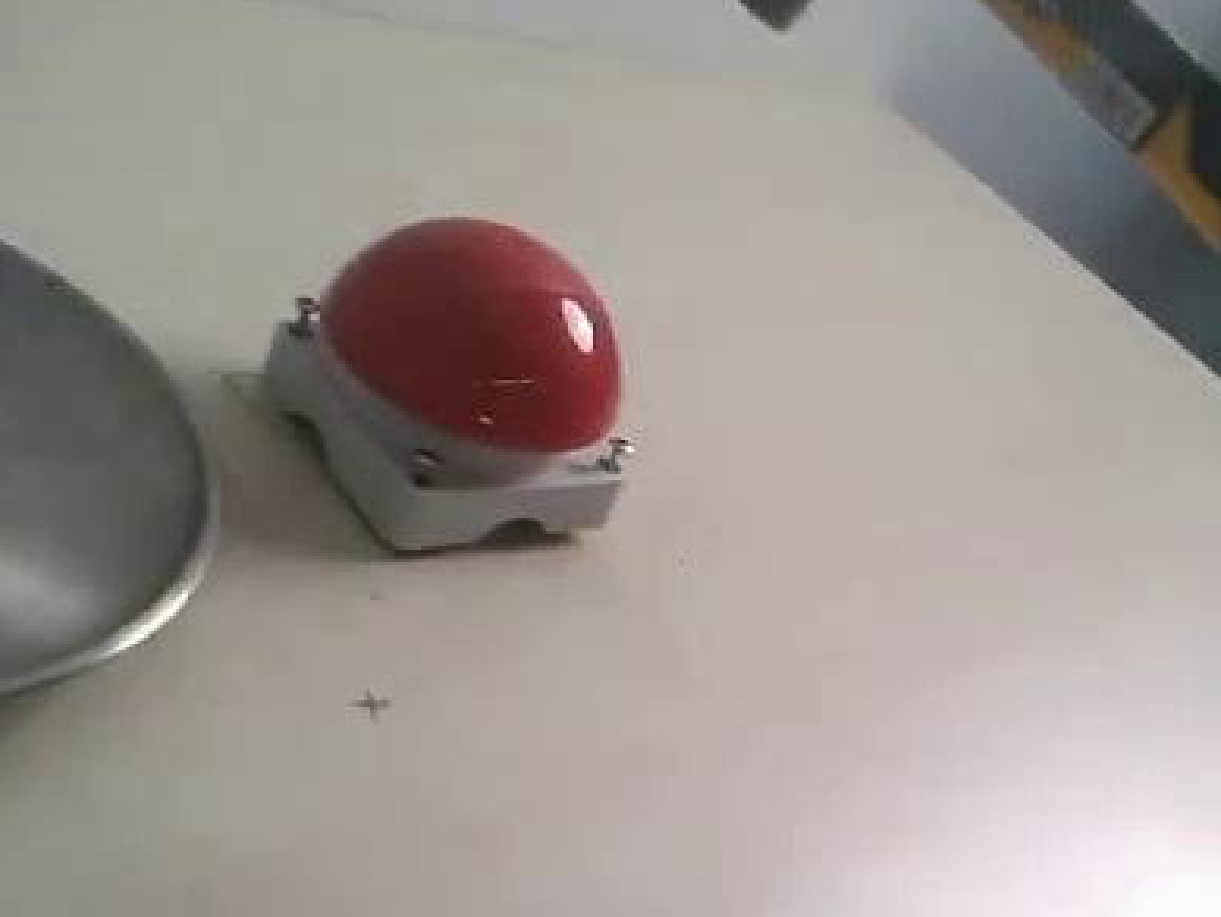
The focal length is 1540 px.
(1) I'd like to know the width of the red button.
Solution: 8.5 cm
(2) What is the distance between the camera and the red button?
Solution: 42.7 cm
